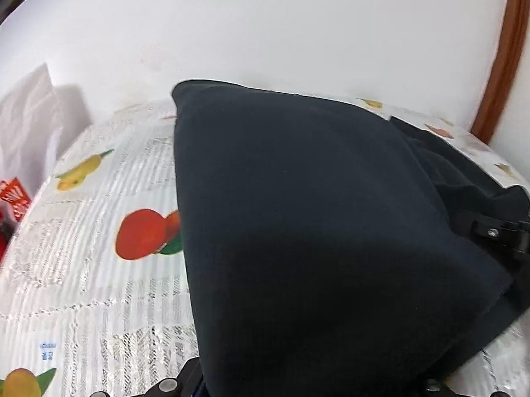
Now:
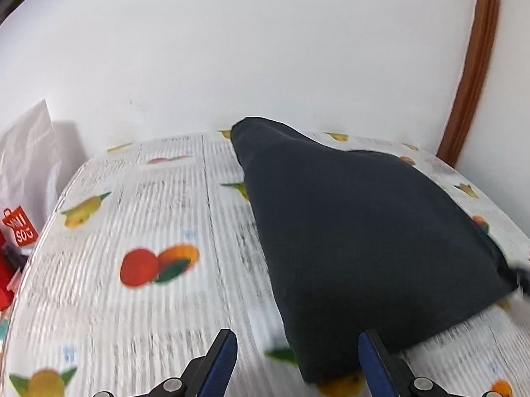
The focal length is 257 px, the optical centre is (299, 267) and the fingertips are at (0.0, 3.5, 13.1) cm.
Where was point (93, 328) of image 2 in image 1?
[77, 316]
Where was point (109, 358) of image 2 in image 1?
[96, 358]
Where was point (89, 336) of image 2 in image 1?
[71, 327]
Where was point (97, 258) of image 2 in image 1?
[89, 225]
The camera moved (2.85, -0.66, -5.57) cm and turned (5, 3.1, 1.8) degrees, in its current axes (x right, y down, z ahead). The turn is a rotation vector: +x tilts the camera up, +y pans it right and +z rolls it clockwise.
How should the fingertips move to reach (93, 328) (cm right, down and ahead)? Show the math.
In image 1: (77, 316)
Lens distortion: large, but it has little effect on this depth
Without the rotation = (77, 316) rotated by (-5, -3.1, -1.8) degrees = (48, 351)
Disparity in x = 48 - 93 = -45 px
Pixels from centre = 48 - 299 = -251 px
Depth = (focal length · move right - pixels from centre · move ahead) / disparity = (257 · 2.85 - (-251) · (-5.57)) / (-45) = (732.45 - 1398.07) / (-45) = -665.62 / (-45) = 14.8 cm
Right of the camera ≈ -16.1 cm
Down from the camera ≈ 4.7 cm
Offset = (right, down, depth) - fingertips = (-16.1, 4.7, 14.8) - (0.0, 3.5, 13.1) = (-16.1, 1.2, 1.7) cm
Between the fingers? no
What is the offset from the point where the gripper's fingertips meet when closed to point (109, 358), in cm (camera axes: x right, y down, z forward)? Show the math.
In image 1: (96, 358)
Lens distortion: too large to triangulate
Depth by eye ≈ 14.5 cm
Right of the camera ≈ -14.3 cm
Down from the camera ≈ 6.9 cm
Offset = (right, down, depth) - fingertips = (-14.3, 6.9, 14.5) - (0.0, 3.5, 13.1) = (-14.3, 3.4, 1.4) cm
Between the fingers? no
